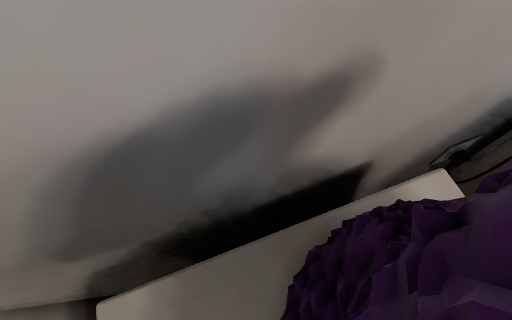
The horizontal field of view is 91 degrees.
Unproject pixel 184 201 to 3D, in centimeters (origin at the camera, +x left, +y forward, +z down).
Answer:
(8.5, 29.9, 4.9)

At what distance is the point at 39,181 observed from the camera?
178mm

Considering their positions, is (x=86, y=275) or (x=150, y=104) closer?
(x=150, y=104)

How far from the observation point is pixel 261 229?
0.61 m

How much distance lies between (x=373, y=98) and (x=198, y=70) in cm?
17.1

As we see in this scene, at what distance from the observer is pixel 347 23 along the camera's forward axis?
148 mm

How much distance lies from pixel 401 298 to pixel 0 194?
24.4cm

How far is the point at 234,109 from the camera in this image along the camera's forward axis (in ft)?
0.60

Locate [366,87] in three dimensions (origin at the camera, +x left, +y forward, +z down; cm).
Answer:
(-9.5, 21.6, -6.2)

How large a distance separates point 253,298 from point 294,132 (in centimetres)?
21.0

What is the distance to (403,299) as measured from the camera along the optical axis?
0.215 feet

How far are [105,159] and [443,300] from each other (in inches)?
7.81

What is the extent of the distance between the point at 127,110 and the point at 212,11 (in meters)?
0.08

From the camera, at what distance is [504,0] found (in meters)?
0.18

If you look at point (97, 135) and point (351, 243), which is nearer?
point (97, 135)

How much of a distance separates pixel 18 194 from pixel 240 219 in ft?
1.06

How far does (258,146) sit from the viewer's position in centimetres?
24.2

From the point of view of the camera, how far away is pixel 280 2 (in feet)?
0.40

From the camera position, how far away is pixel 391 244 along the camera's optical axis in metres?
0.15

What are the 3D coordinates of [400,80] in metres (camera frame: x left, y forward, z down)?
(-0.129, 0.225, -0.071)

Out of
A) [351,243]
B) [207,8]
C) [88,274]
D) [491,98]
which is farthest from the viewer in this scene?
[88,274]

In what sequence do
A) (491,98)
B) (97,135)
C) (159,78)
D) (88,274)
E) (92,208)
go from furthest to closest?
(88,274) → (491,98) → (92,208) → (97,135) → (159,78)
